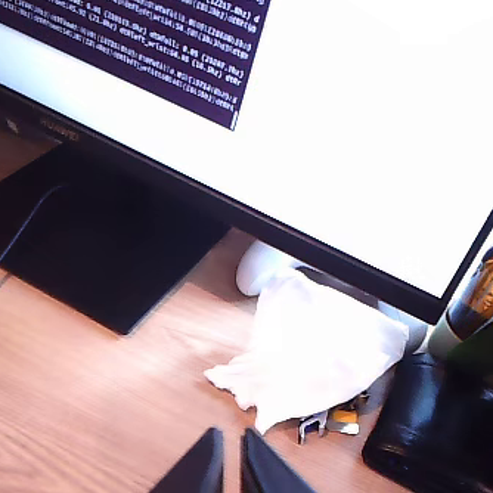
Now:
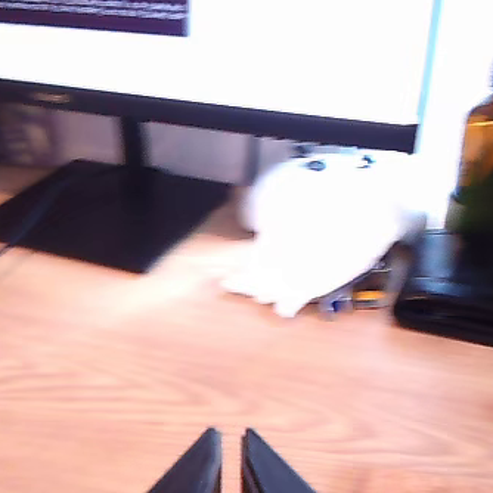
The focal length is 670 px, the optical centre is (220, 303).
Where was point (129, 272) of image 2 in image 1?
[109, 330]
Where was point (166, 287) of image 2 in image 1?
[144, 358]
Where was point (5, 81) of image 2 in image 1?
[11, 92]
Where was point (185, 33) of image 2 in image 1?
[229, 126]
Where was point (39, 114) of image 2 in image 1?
hidden
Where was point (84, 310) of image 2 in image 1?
[56, 378]
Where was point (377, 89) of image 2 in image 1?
[414, 253]
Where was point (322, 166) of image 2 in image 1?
hidden
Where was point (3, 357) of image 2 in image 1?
out of view
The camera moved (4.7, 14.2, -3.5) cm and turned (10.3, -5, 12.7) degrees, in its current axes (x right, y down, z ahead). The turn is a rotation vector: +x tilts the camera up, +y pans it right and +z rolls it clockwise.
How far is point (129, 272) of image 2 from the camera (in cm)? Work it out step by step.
Match in image 1: (109, 330)
Lens distortion: small
Corrected for the turn = (109, 330) rotated by (-10.3, 5, -12.7) degrees = (188, 469)
Parallax in y = 469 − 272 = 197 px
Pixels from centre = 469 − 303 = 166 px
Depth = (focal length × move down − pixels from centre × move ahead) / parallax = (670 × 14.2 − 166 × (-3.5)) / 197 = (9514 − (-581)) / 197 = 10095 / 197 = 51.2 cm
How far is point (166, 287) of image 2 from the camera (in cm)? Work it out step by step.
Match in image 1: (144, 358)
Lens distortion: small
Corrected for the turn = (144, 358) rotated by (-10.3, 5, -12.7) degrees = (229, 490)
Parallax in y = 490 − 287 = 203 px
Pixels from centre = 490 − 303 = 187 px
Depth = (focal length × move down − pixels from centre × move ahead) / parallax = (670 × 14.2 − 187 × (-3.5)) / 203 = (9514 − (-654.5)) / 203 = 10168.5 / 203 = 50.1 cm
